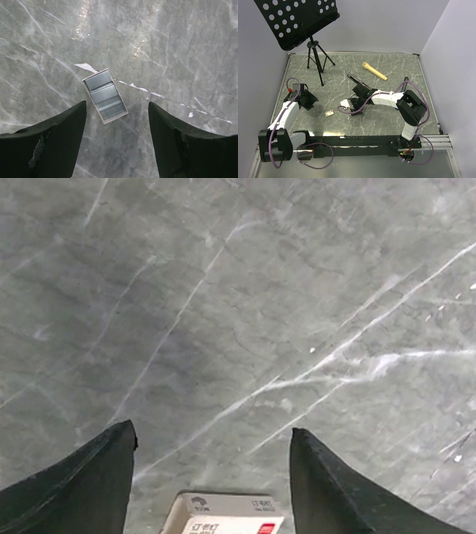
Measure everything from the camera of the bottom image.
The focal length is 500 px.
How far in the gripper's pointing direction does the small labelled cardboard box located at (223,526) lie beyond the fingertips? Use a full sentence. The gripper's remaining advance to be level with the small labelled cardboard box located at (223,526) is 0.013 m.
